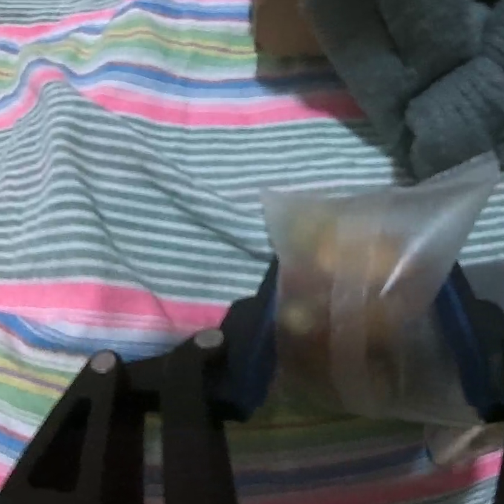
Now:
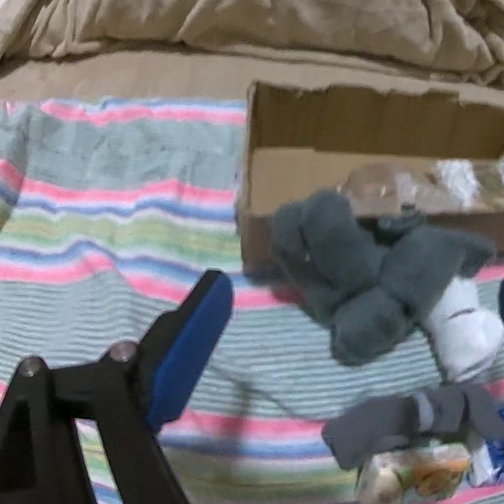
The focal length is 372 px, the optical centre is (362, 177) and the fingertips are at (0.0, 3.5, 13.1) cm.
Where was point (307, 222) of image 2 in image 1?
out of view
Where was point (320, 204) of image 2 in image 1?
out of view
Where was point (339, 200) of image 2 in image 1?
out of view
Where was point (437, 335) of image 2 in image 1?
out of view
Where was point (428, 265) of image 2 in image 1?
out of view
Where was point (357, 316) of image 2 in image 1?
[450, 105]
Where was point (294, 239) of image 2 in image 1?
out of view
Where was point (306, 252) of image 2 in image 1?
out of view
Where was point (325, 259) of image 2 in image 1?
out of view
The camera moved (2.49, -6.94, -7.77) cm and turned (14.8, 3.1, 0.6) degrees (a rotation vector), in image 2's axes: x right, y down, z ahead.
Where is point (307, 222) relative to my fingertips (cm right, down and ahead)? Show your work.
In image 1: out of view, so can't triangulate
Estimated depth ≈ 18.4 cm
Right of the camera = (x − centre x) × depth ÷ focal length = (307 − 362) × 18.4 ÷ 372 = -2.7 cm
Down from the camera = (y − centre y) × depth ÷ focal length = (222 − 177) × 18.4 ÷ 372 = 2.2 cm
From the fingertips = (right, down, depth) − fingertips = (-2.7, 2.2, 18.4) − (0.0, 3.5, 13.1) = (-2.7, -1.3, 5.3) cm
Is that point where the fingertips would close? no
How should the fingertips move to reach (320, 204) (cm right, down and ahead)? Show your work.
In image 1: out of view, so can't triangulate
Estimated depth ≈ 18.2 cm
Right of the camera = (x − centre x) × depth ÷ focal length = (320 − 362) × 18.2 ÷ 372 = -2.1 cm
Down from the camera = (y − centre y) × depth ÷ focal length = (204 − 177) × 18.2 ÷ 372 = 1.3 cm
From the fingertips = (right, down, depth) − fingertips = (-2.1, 1.3, 18.2) − (0.0, 3.5, 13.1) = (-2.1, -2.2, 5.1) cm
Is that point where the fingertips would close? no
